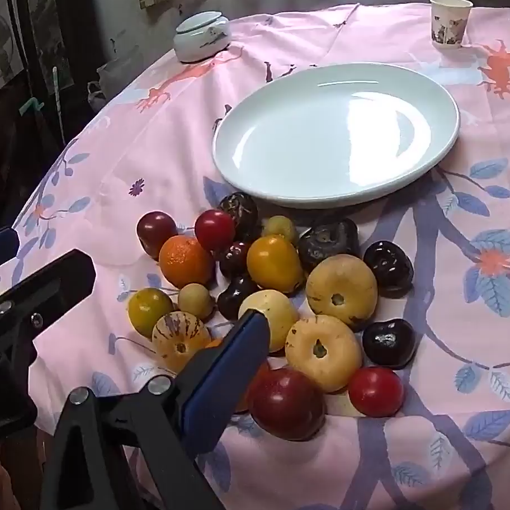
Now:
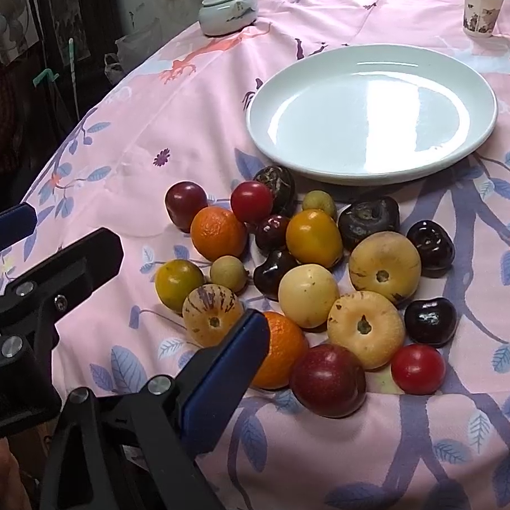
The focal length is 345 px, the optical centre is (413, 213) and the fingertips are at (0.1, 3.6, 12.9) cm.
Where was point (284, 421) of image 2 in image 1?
[246, 443]
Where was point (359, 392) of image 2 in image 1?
[314, 415]
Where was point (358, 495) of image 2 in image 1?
out of view
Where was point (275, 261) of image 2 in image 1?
[237, 287]
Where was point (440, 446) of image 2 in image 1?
[399, 469]
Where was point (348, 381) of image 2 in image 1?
[303, 404]
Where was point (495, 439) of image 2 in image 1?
[456, 462]
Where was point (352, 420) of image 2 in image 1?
[311, 442]
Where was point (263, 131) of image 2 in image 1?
[227, 158]
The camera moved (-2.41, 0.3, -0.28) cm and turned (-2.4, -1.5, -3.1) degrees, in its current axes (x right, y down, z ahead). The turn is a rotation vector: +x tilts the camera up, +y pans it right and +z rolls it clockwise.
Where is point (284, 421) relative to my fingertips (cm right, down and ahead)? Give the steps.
Same point in image 1: (246, 443)
Lens distortion: too large to triangulate
Estimated depth ~ 14.5 cm
Right of the camera ~ -6.6 cm
Down from the camera ~ 10.7 cm
From the fingertips = (right, down, depth) - fingertips = (-6.6, 10.7, 14.5) - (0.1, 3.6, 12.9) = (-6.7, 7.1, 1.6) cm
Between the fingers? no
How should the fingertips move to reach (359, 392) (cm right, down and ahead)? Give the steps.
Same point in image 1: (314, 415)
Lens distortion: too large to triangulate
Estimated depth ~ 15.5 cm
Right of the camera ~ -2.7 cm
Down from the camera ~ 9.0 cm
From the fingertips = (right, down, depth) - fingertips = (-2.7, 9.0, 15.5) - (0.1, 3.6, 12.9) = (-2.8, 5.4, 2.6) cm
Between the fingers? no
